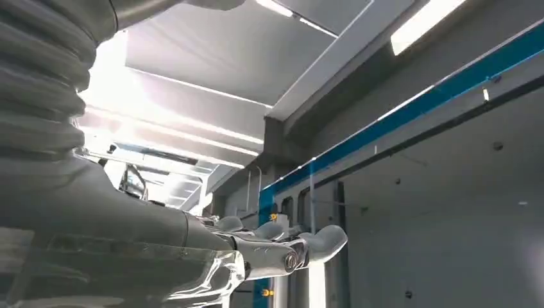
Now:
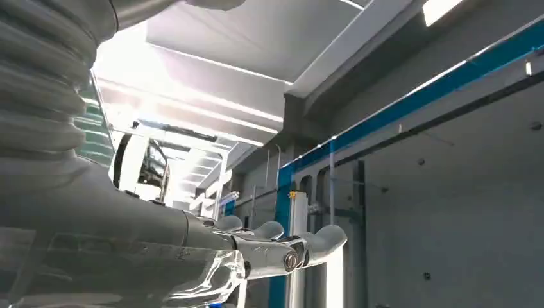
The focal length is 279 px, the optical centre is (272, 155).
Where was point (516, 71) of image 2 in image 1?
[476, 97]
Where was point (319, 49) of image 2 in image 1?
[296, 74]
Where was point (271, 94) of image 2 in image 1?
[250, 116]
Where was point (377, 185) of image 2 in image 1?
[357, 205]
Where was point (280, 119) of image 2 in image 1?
[260, 141]
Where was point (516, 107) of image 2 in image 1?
[479, 129]
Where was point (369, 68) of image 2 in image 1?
[345, 92]
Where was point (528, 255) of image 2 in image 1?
[500, 270]
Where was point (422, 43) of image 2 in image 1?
[391, 71]
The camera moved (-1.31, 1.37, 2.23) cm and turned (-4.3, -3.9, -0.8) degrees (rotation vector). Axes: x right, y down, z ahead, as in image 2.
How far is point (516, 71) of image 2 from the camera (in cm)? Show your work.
Match in image 1: (476, 97)
Lens distortion: small
With the camera's turn undone = (476, 97) rotated by (4.3, 3.9, 0.8) degrees = (512, 74)
Disparity in x = 512 - 516 = -4 px, too small to triangulate
Depth ≈ 198.7 cm
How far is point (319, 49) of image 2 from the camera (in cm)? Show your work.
Match in image 1: (296, 74)
Lens distortion: small
With the camera's turn undone = (296, 74) rotated by (4.3, 3.9, 0.8) degrees = (317, 50)
Disparity in x = 317 - 319 = -2 px, too small to triangulate
Depth ≈ 384.7 cm
